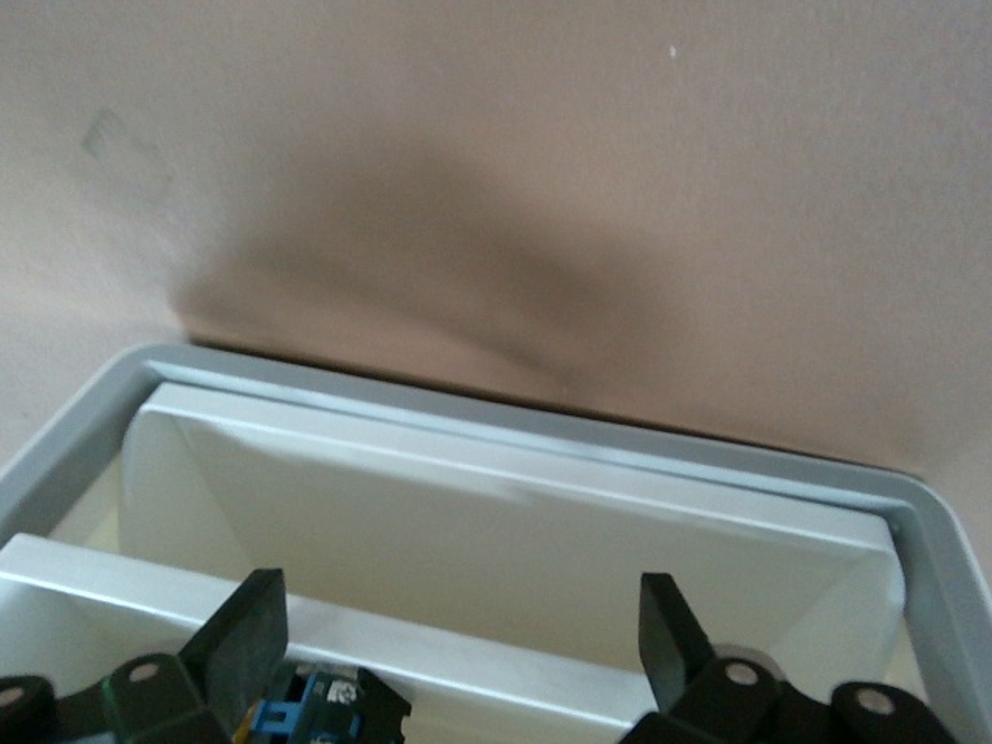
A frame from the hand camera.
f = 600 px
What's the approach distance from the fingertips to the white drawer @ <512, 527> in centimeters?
6.2 cm

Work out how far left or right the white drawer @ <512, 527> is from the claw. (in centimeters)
right by 1.4 cm

